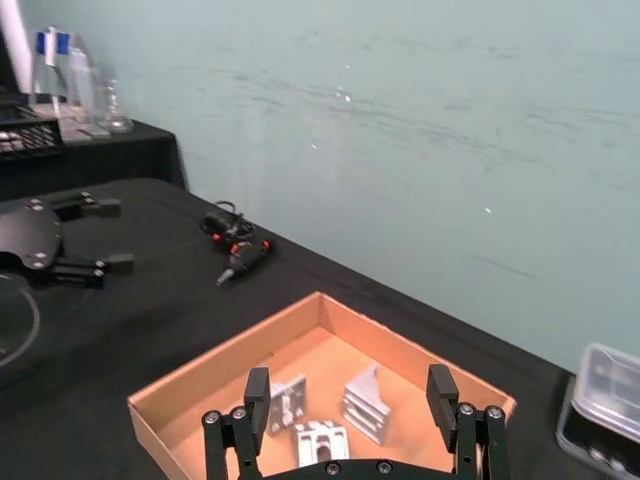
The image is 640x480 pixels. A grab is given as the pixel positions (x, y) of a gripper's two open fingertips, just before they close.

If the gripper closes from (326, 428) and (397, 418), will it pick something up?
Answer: Yes

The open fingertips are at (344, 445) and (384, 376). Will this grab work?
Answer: Yes

